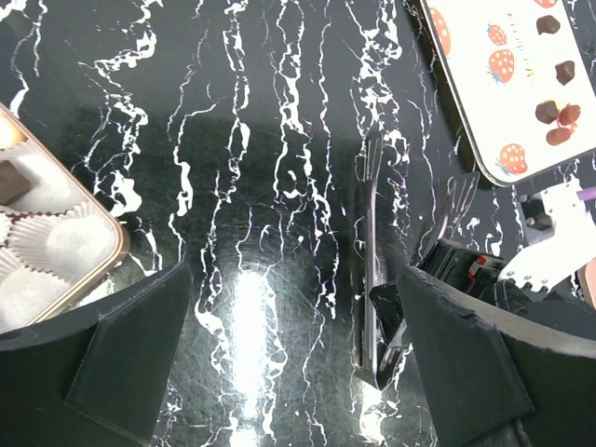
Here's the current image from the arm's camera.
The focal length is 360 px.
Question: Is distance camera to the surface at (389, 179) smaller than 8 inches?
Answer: no

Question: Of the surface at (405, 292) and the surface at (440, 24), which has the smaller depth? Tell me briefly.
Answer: Going with the surface at (405, 292).

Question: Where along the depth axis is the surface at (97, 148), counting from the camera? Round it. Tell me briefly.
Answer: Estimated at 13 inches.

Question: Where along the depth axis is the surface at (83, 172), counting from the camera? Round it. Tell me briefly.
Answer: Roughly 13 inches from the viewpoint.

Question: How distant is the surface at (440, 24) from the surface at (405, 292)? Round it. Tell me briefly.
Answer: It's about 18 inches.

